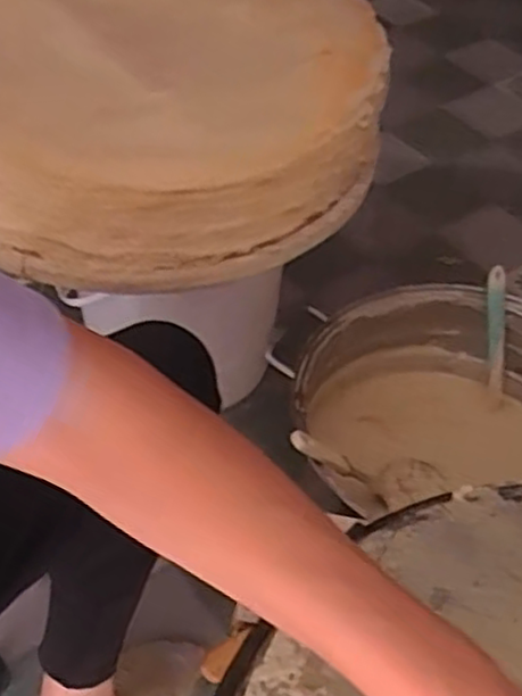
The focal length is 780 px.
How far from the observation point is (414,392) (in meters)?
1.09

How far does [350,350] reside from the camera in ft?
3.40

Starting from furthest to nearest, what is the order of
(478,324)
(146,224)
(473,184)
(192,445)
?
(473,184) > (478,324) > (146,224) > (192,445)

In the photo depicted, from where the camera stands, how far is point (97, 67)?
756 millimetres

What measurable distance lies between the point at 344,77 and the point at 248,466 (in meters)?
0.54

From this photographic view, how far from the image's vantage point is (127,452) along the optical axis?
33.3 cm

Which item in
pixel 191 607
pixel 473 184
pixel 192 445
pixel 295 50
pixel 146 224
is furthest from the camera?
pixel 473 184

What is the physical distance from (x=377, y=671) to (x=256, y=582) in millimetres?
57

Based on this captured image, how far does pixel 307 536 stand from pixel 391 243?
1.11m

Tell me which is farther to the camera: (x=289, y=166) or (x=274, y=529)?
(x=289, y=166)

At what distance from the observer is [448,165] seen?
155.2cm

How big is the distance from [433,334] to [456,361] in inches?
2.08

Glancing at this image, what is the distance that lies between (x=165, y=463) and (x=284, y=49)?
0.59 metres

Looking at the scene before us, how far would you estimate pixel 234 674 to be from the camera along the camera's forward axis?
456mm

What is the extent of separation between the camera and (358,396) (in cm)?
107.0

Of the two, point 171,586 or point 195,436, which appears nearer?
point 195,436

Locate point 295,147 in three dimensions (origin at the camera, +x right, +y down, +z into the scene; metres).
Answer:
(0.029, -0.179, 0.721)

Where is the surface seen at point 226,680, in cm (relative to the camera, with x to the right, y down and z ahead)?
(-2.0, 19.8, 45.3)

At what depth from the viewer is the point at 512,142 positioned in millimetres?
1595

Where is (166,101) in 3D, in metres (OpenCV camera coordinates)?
(-0.085, -0.218, 0.712)

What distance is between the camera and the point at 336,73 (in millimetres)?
771

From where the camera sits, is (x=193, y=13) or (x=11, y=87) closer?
(x=11, y=87)

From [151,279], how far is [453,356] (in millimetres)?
487
